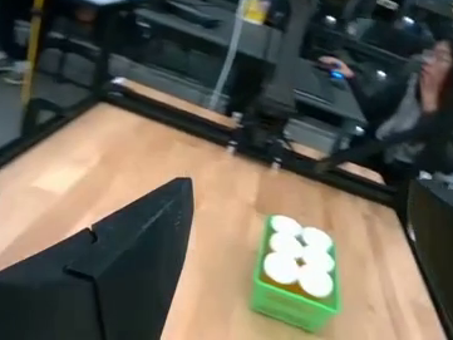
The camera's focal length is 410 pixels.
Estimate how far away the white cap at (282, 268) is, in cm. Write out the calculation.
True size ≈ 4.6 cm
Edges: (263, 262), (298, 274)
Apparent size = sqrt((298 - 263)^2 + (274 - 262)^2) = 37 px
Distance from the camera = focal length * true size / apparent size = 410 * 4.6 / 37 = 51.0 cm
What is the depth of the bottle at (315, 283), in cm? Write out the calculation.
True size ≈ 3.9 cm
Edges: (315, 267), (315, 299)
Apparent size = 299 - 267 = 32 px
Distance from the camera = focal length * true size / apparent size = 410 * 3.9 / 32 = 50.0 cm
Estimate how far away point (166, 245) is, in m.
0.085
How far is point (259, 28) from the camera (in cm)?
166.3
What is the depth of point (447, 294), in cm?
8.6
